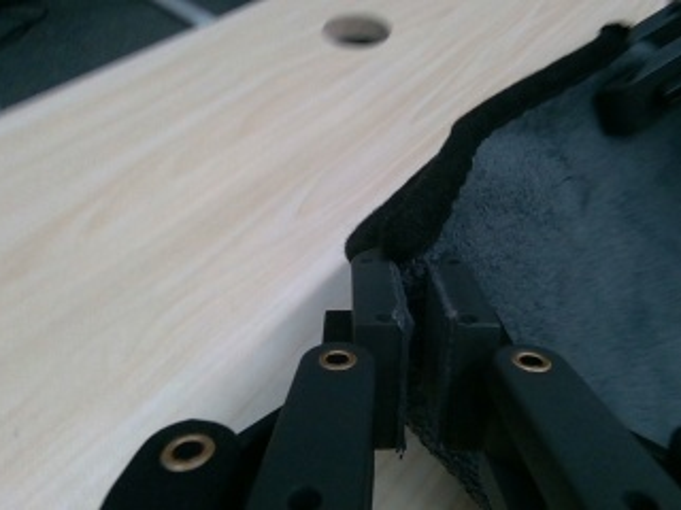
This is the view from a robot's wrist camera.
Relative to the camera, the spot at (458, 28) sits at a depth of 13.4 inches.
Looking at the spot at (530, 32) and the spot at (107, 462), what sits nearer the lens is the spot at (107, 462).
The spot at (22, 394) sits 6.8 inches from the camera.
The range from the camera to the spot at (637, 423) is 6.3 inches.
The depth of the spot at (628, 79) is 6.2 inches.
